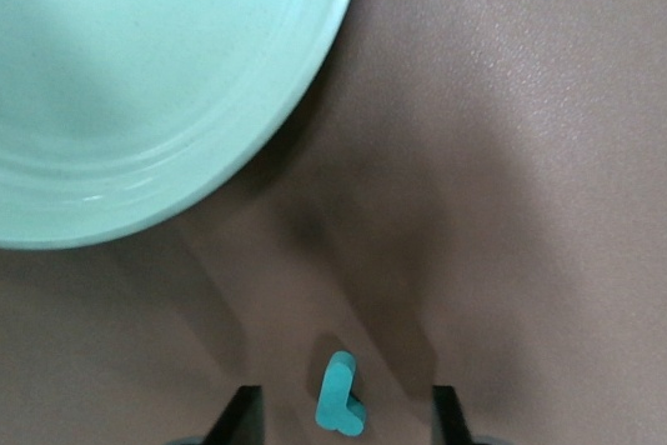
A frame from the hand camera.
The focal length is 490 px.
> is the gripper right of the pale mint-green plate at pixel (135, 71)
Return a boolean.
True
